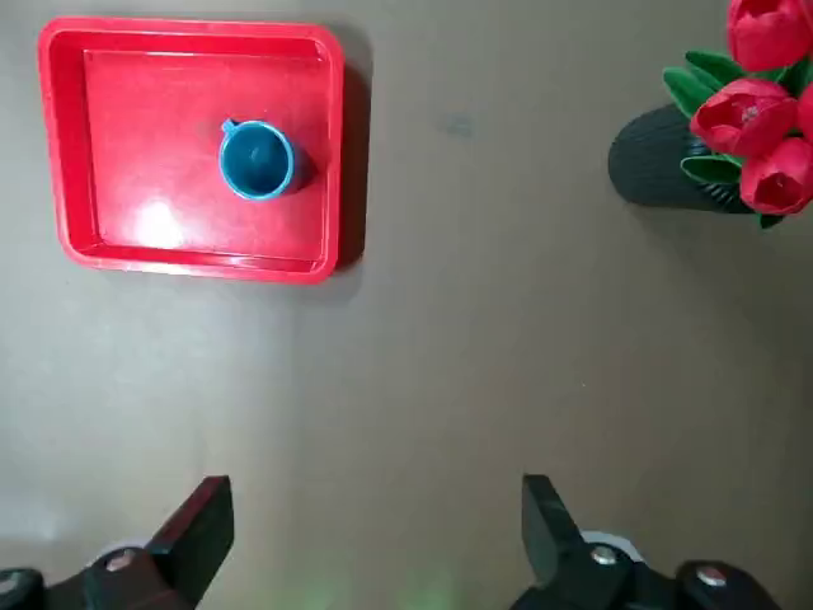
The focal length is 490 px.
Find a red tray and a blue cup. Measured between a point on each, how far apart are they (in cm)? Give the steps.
Red tray: pixel (140, 92), depth ≈ 54.7 cm
Blue cup: pixel (258, 158), depth ≈ 53.5 cm
Offset in the image plane ≈ 15.8 cm
Depth offset = 54.7 − 53.5 = 1.2 cm
Distance = √(offset in the image plane² + depth offset²) = √(15.8² + 1.2²) = 15.8 cm
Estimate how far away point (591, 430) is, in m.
0.581
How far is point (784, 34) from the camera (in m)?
0.202
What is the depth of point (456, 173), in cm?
53.2
